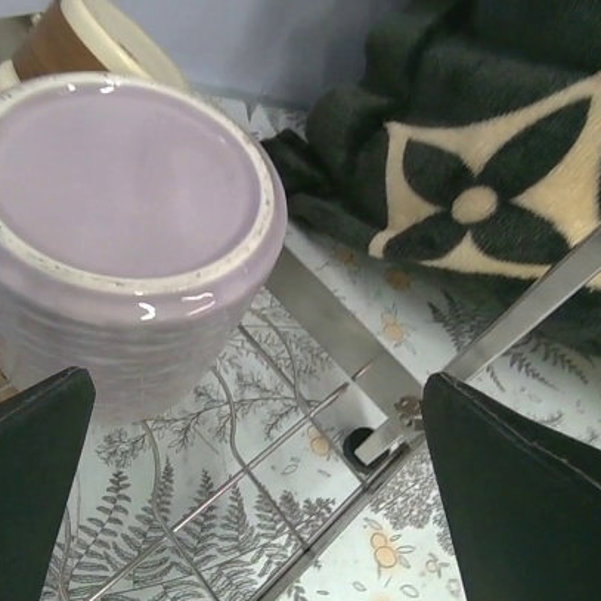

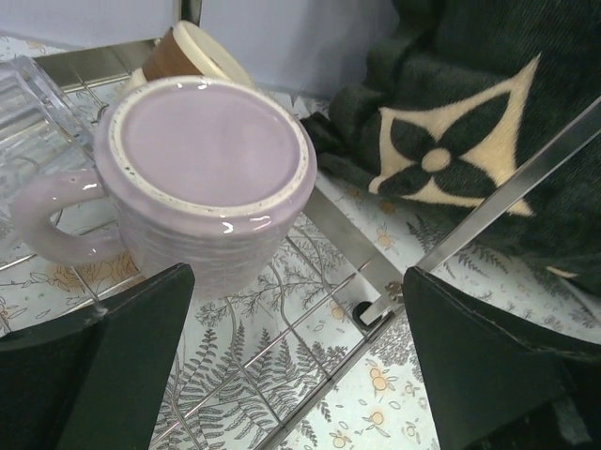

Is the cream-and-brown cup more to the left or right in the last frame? Left.
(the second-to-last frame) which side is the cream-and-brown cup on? Left.
